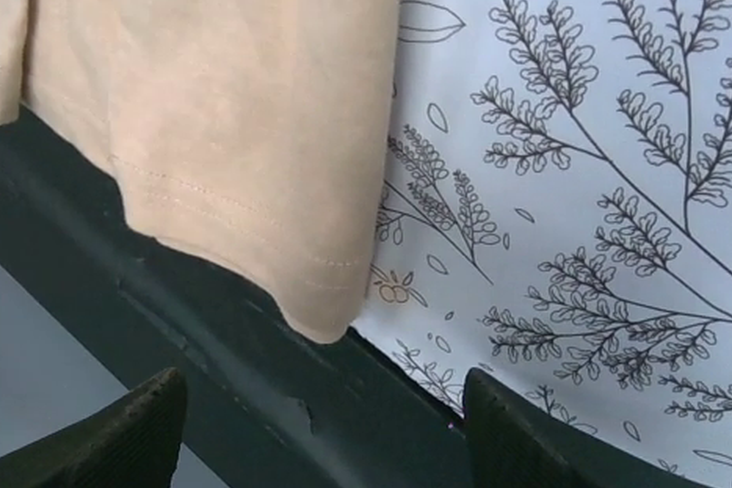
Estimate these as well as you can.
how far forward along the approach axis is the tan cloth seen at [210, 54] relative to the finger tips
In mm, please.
71 millimeters.
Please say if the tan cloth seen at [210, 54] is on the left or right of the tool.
Left.
